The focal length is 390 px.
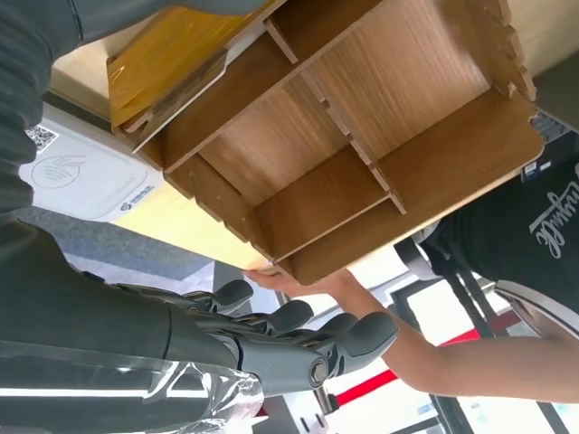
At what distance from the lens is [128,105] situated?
21.3 centimetres

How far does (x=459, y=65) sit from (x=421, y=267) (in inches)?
33.93

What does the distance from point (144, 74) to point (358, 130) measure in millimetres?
144

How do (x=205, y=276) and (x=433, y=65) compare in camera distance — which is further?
(x=205, y=276)

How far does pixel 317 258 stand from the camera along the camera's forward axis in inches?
11.63

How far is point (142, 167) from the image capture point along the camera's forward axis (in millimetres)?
292

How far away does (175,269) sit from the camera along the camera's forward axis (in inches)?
80.43

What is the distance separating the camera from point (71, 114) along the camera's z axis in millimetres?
251

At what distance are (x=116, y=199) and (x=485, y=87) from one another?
0.936 feet

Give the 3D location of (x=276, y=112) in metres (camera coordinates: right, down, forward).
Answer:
(-0.009, -0.070, 0.263)

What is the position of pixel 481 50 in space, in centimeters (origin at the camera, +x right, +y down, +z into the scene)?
(12.2, -10.6, 24.5)

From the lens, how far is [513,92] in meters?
0.25

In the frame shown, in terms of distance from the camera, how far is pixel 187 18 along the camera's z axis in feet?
0.67

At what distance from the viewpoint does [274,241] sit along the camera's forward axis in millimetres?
289

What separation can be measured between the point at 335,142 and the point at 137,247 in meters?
1.66

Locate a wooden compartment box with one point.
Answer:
[347, 154]

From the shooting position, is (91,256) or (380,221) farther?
(91,256)

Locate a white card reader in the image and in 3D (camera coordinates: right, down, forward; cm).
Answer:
(88, 176), at (-14.4, -2.9, 28.0)
